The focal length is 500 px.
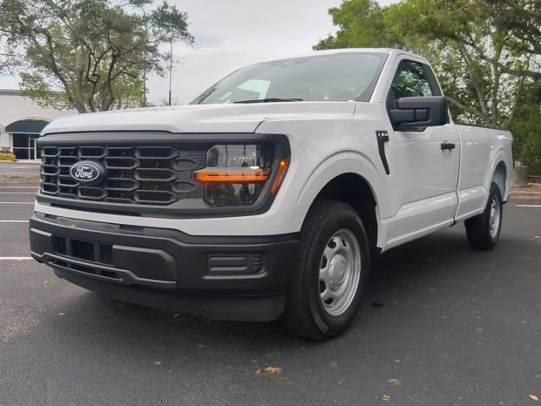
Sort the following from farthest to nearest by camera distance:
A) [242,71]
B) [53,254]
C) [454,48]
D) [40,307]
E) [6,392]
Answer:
[454,48], [242,71], [40,307], [53,254], [6,392]

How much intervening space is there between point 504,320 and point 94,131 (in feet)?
10.3

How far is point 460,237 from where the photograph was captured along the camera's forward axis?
6.91 m

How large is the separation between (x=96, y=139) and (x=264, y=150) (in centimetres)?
101

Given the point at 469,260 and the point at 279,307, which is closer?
the point at 279,307

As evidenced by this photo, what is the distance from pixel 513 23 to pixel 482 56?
13.4 ft

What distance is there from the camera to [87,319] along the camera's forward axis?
11.7 ft

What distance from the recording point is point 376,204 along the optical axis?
3496 mm

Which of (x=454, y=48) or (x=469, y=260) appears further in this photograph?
(x=454, y=48)

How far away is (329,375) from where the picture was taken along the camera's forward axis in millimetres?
2751

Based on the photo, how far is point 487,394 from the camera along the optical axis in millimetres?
2575

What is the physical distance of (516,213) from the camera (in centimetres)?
965

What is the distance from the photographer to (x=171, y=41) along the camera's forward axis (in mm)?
17906

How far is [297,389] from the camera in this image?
2601mm

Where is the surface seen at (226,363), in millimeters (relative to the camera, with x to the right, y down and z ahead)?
(-258, 934, 2885)

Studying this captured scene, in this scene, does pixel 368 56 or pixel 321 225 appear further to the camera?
pixel 368 56

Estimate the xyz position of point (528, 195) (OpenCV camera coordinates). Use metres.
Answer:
(6.66, -0.19, 12.79)

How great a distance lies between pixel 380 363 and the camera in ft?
9.53

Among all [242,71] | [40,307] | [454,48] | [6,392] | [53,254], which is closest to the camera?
[6,392]

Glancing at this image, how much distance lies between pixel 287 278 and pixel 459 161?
290 centimetres

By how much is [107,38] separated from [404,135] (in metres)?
14.3

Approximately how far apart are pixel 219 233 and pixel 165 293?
0.47 m

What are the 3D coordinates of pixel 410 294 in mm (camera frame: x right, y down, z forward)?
(1194, 782, 4221)
